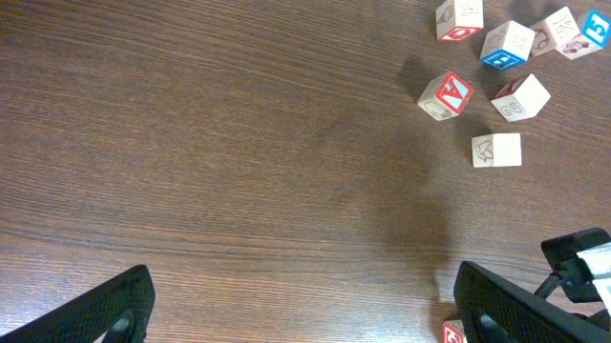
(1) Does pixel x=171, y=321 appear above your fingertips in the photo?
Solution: No.
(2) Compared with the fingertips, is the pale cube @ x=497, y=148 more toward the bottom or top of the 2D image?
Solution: The pale cube @ x=497, y=148 is closer to the top edge than the fingertips.
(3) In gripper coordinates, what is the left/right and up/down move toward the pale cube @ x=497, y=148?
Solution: Go 7.0 in to the right and 1.3 in down.
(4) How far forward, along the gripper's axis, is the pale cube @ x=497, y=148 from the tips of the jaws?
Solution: I'd say 7.7 in.
